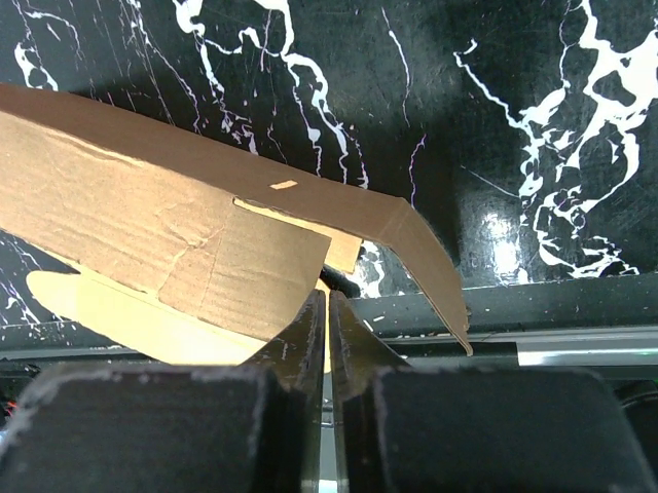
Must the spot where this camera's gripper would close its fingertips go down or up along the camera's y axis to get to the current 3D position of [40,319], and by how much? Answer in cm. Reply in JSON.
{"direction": "down", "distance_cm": 4.5}

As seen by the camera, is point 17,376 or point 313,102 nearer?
point 313,102

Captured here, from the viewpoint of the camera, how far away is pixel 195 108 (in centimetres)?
23.3

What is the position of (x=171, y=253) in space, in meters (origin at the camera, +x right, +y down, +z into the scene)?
(-0.061, 0.001, 0.152)

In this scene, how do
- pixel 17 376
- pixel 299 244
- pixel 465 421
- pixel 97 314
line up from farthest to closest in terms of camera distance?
pixel 17 376 → pixel 97 314 → pixel 299 244 → pixel 465 421

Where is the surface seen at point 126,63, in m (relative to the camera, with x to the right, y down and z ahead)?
(-0.122, -0.111, 0.236)

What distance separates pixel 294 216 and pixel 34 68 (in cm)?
23.9

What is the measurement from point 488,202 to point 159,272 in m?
0.157

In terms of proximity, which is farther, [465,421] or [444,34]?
[444,34]

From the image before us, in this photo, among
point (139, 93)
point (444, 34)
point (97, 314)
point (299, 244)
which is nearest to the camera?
point (299, 244)

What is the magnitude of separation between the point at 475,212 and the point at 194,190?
0.138 meters

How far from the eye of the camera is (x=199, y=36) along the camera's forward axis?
21.5 cm

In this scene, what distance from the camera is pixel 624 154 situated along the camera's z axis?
0.176m

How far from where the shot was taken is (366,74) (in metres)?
0.197

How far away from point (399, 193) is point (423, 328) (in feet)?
0.314

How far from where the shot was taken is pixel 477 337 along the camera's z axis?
0.249m

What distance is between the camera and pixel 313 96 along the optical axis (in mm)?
209

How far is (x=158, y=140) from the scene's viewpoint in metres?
0.193

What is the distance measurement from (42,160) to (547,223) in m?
0.228

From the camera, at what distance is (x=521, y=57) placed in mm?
174

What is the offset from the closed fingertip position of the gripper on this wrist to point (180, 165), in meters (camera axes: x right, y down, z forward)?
(-0.059, -0.053, 0.011)

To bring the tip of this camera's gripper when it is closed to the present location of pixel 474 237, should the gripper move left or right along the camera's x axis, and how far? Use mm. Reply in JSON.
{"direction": "right", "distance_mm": 77}

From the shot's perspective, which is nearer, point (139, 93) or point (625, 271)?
point (625, 271)

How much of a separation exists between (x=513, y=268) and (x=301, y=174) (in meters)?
0.123

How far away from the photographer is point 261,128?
0.226m

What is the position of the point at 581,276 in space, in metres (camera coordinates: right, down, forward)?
(0.127, 0.013, 0.203)

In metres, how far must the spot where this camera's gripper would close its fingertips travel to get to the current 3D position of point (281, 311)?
0.018
